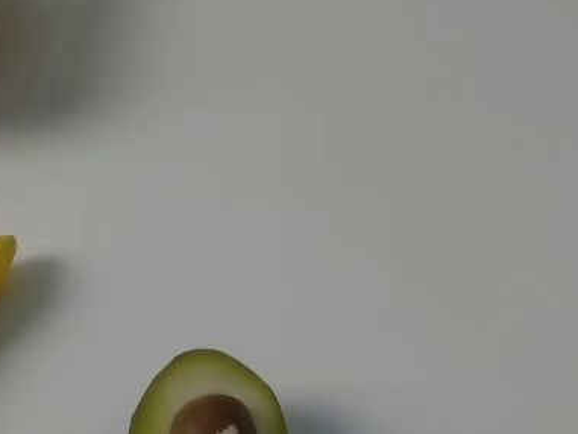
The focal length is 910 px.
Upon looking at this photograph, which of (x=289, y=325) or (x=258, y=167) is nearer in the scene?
(x=289, y=325)

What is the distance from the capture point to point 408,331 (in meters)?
0.436

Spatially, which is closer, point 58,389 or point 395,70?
point 58,389

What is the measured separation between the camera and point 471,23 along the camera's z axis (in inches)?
23.14

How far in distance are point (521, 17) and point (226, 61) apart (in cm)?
19.3

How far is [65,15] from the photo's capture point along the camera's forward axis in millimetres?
593

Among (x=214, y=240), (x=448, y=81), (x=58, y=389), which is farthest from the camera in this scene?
(x=448, y=81)

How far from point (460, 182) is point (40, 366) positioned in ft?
0.779

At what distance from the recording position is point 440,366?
16.68 inches

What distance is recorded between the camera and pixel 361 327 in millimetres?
438

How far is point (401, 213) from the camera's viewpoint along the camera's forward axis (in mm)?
484

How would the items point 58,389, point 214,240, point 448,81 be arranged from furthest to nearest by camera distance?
1. point 448,81
2. point 214,240
3. point 58,389

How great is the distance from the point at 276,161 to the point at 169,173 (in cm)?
6.0

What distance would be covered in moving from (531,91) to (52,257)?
0.293 meters

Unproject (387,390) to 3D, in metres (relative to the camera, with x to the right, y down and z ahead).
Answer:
(0.044, 0.078, 0.416)

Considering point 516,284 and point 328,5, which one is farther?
point 328,5

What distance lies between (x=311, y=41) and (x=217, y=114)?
0.087 meters

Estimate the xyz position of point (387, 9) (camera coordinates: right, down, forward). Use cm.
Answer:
(6.5, -13.6, 59.8)

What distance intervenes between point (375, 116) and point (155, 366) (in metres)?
0.202

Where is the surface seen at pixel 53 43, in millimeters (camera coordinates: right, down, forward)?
(-148, -110, 575)

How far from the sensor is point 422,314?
44.2cm

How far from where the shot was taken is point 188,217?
1.580ft

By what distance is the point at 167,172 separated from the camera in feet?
1.651
